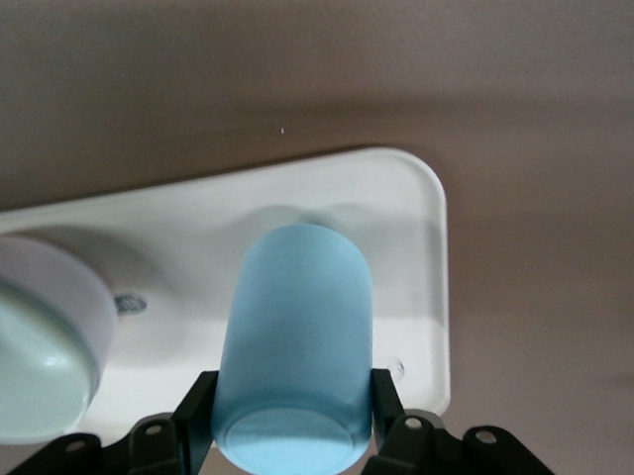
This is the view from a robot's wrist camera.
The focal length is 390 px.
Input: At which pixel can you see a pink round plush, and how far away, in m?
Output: I can't spot any pink round plush.
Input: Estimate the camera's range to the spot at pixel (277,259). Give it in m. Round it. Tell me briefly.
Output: It's roughly 0.16 m from the lens.
